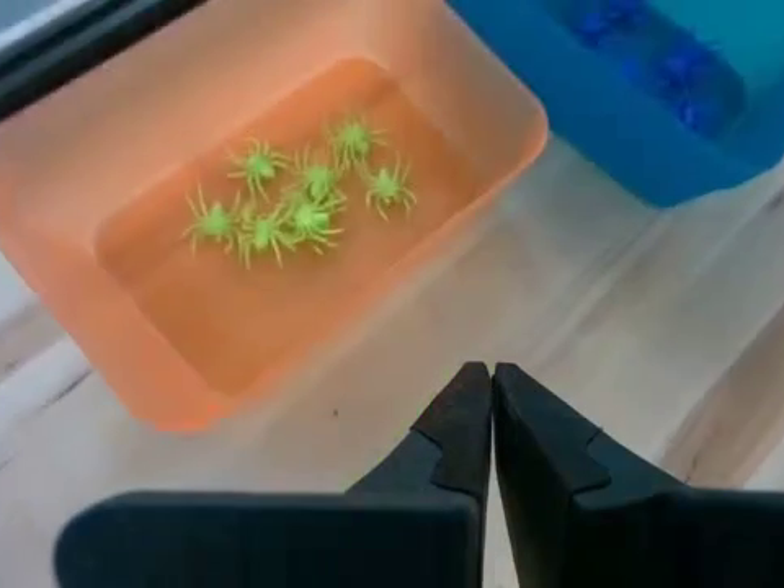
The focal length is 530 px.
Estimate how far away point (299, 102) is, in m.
0.263
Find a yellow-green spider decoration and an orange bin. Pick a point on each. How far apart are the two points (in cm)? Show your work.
Yellow-green spider decoration: at (353, 138), depth ≈ 26.1 cm
Orange bin: at (190, 325), depth ≈ 23.5 cm
Offset in the image plane ≈ 11.4 cm
Depth offset = 26.1 - 23.5 = 2.6 cm
Total distance = √(offset in the image plane² + depth offset²) = √(11.4² + 2.6²) = 11.7 cm
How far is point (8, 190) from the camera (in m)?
0.217
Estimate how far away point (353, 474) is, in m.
0.236
